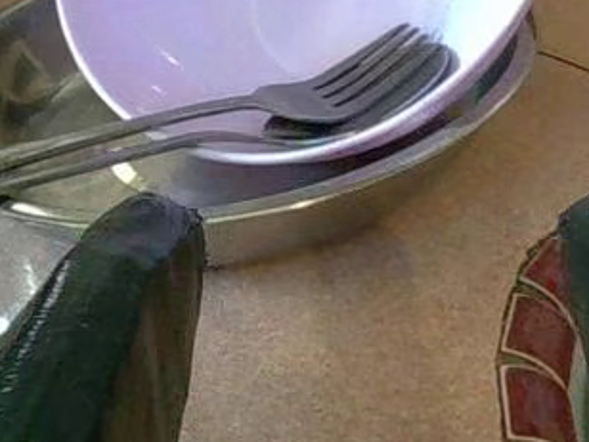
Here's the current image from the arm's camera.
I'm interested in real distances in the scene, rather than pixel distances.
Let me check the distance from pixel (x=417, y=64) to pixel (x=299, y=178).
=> About 5.3 cm.
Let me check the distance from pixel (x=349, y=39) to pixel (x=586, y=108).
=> About 7.5 cm.
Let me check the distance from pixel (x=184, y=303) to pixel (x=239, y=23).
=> About 16.0 cm.
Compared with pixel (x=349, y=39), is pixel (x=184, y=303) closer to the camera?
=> Yep.
